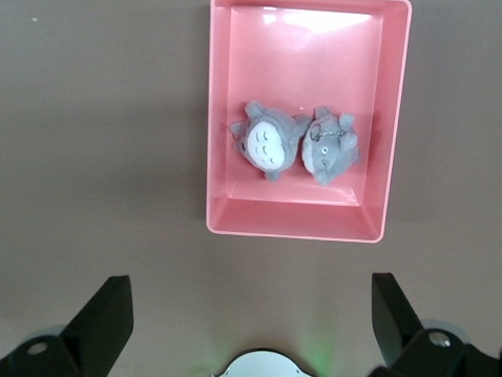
* **pre-approach end effector alignment for the small grey plush toy at (x=268, y=139):** Right by 0.0 cm, up by 0.6 cm
